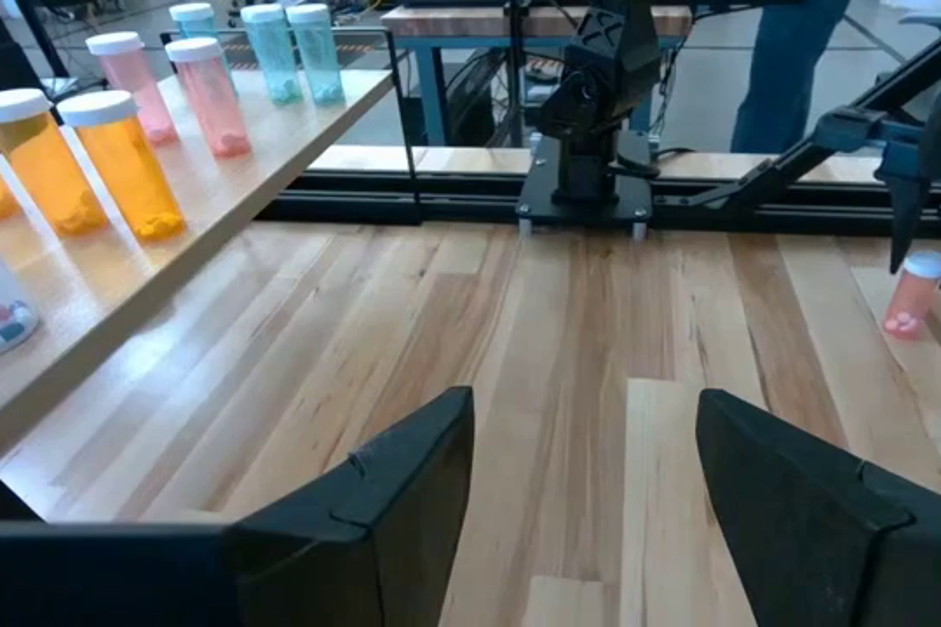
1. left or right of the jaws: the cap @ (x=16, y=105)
Left, as far as I can tell.
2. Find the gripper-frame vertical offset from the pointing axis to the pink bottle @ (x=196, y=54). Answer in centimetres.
It's 8.7 centimetres up.
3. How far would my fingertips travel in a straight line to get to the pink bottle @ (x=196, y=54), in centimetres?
Approximately 33.2 centimetres.
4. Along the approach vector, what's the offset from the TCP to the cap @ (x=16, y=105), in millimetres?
Roughly 159 millimetres ahead of the tips.
